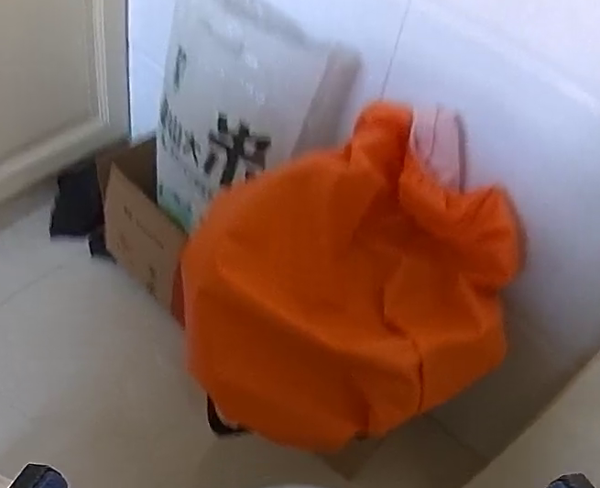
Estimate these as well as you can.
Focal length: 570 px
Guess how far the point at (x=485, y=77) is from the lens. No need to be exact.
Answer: Approx. 561 mm
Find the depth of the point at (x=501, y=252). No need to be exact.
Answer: Approx. 569 mm
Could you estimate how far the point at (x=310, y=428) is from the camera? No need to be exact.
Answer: Approx. 564 mm
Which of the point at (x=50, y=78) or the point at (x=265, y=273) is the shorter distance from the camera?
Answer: The point at (x=265, y=273)
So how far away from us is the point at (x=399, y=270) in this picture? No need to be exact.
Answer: Approx. 613 mm
